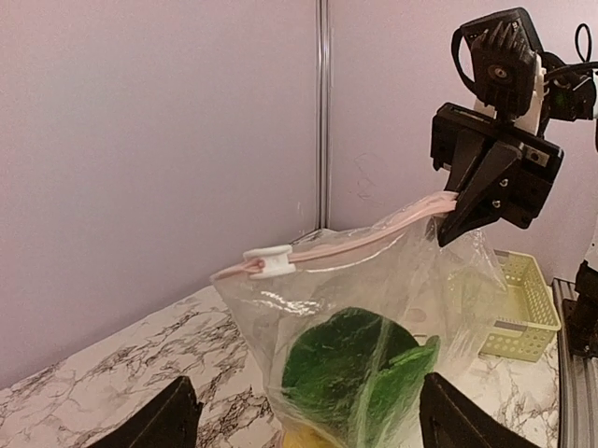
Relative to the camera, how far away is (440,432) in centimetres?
7.4

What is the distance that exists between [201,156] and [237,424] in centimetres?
50.2

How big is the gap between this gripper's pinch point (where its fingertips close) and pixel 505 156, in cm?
18.0

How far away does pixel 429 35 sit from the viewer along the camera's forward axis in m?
0.665

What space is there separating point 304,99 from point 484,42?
77.6 cm

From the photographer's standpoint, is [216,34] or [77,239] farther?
[216,34]

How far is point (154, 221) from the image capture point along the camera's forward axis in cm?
55.8

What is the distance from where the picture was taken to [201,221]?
65.4cm

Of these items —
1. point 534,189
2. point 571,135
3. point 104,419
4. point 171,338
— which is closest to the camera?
point 534,189

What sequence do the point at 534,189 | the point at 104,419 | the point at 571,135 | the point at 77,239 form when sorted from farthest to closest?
the point at 571,135
the point at 77,239
the point at 104,419
the point at 534,189

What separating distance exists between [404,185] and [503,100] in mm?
709

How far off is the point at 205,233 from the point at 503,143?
607mm

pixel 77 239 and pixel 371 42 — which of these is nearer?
pixel 77 239

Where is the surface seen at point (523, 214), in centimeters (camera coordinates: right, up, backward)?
(16.4, 1.2, -19.8)

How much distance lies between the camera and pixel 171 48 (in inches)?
19.57

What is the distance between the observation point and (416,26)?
676 millimetres

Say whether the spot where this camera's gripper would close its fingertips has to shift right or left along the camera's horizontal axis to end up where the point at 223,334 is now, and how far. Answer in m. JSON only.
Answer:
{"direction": "left", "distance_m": 0.142}

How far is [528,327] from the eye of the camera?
38.0 centimetres

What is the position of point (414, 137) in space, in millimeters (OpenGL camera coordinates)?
(293, 248, -785)

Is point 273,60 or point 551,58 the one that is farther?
point 273,60

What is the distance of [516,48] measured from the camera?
0.118 meters

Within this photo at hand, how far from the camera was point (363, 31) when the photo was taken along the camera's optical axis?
0.766 meters

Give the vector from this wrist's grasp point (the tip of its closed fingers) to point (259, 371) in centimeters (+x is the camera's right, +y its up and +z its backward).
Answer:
(-7.0, -16.0, -34.7)

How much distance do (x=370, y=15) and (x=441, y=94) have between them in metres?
0.309

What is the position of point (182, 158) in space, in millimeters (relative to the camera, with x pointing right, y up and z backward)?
(-242, 143, -584)

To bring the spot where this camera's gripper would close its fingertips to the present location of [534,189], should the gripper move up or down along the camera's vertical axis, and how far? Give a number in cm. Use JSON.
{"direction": "up", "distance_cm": 8.3}

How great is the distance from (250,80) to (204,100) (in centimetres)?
14.6
